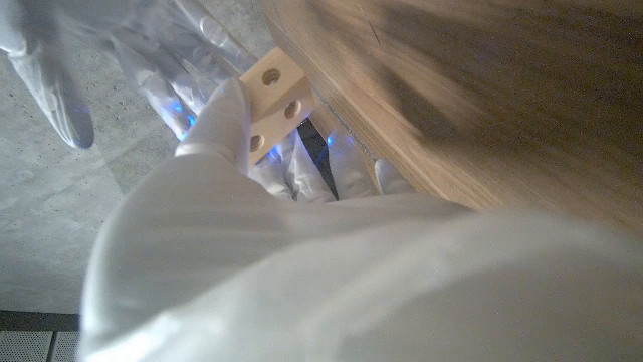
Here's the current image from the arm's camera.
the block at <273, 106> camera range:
4.7 in
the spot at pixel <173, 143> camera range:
31.3 in
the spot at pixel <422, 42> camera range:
5.8 in
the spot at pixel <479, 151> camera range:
5.9 in
